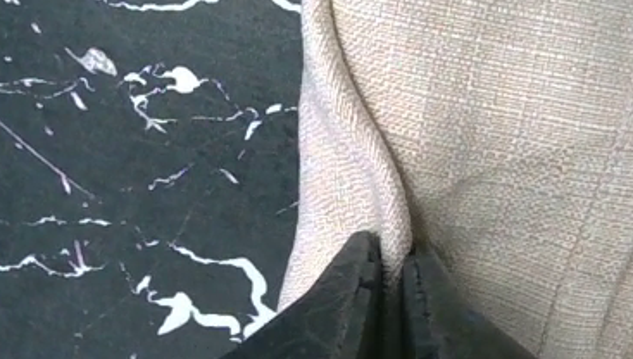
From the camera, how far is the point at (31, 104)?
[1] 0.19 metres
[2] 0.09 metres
[1]
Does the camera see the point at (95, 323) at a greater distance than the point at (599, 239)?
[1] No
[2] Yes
[2]
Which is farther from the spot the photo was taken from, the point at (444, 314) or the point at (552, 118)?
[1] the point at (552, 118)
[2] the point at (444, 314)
[1]
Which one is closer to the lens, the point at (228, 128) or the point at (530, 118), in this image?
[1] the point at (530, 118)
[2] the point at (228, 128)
[1]
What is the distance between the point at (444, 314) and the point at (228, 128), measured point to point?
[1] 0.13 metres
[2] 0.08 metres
[2]
